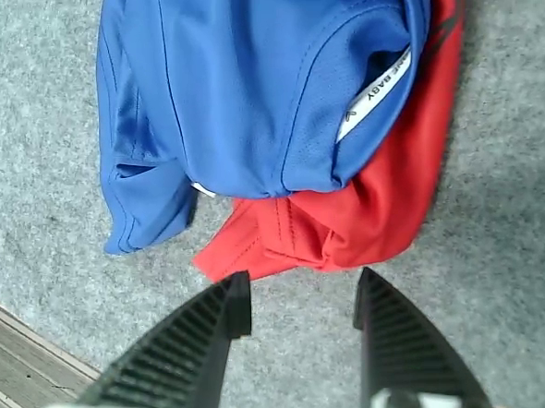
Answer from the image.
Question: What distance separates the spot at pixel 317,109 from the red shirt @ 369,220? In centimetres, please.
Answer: About 5 centimetres

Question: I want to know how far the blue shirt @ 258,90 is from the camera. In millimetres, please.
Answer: About 171 millimetres

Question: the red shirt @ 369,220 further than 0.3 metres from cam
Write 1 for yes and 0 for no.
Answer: 0

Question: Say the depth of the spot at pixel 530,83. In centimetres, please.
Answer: About 18 centimetres

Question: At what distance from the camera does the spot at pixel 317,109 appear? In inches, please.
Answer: About 7 inches

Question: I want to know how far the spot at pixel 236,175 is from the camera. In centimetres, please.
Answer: About 18 centimetres

